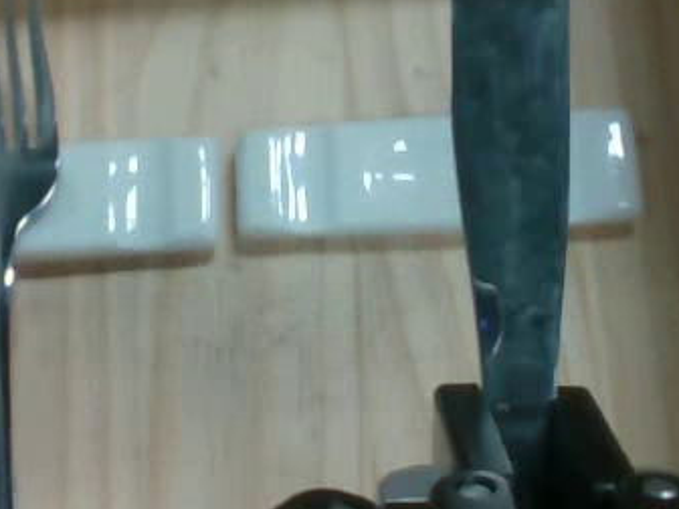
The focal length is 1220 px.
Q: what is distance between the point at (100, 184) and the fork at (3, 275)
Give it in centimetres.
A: I'd say 3.7cm.
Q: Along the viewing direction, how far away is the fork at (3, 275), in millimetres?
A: About 341mm from the camera.
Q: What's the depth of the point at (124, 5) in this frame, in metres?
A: Roughly 0.373m from the viewpoint.
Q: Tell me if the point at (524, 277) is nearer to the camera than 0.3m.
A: yes
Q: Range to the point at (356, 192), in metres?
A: Its depth is about 0.344m.
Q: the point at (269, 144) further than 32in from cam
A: no
